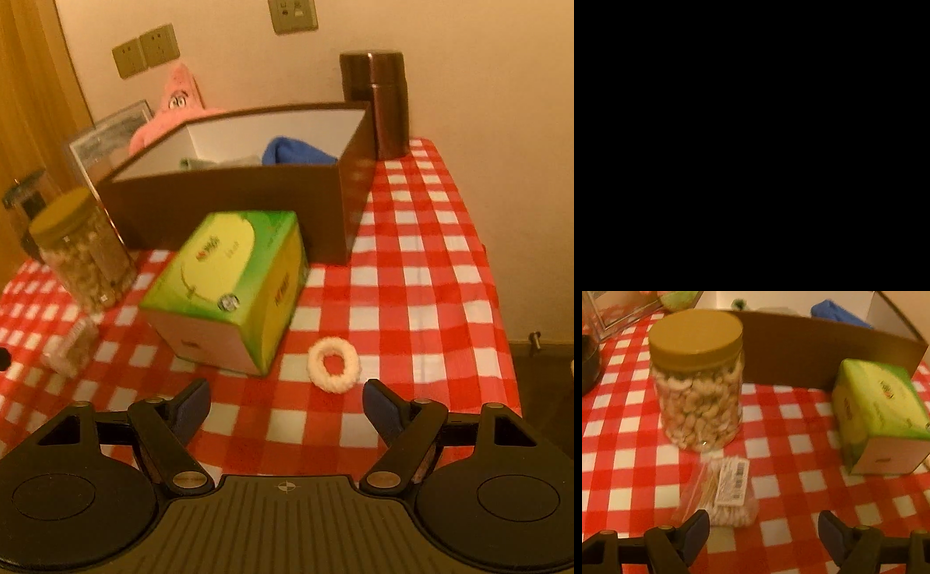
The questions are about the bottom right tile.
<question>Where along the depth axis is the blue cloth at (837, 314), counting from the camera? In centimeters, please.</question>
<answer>It's about 43.5 cm away.</answer>
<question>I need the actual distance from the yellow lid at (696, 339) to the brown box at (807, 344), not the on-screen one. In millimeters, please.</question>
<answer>The distance is about 168 mm.</answer>
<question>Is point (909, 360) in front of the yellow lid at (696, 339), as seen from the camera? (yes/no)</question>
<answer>no</answer>
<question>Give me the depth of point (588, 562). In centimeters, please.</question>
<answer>It's about 7.0 cm away.</answer>
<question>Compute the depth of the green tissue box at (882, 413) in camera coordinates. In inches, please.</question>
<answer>It's 10.3 in away.</answer>
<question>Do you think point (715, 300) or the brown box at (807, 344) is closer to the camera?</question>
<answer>Should be the brown box at (807, 344).</answer>
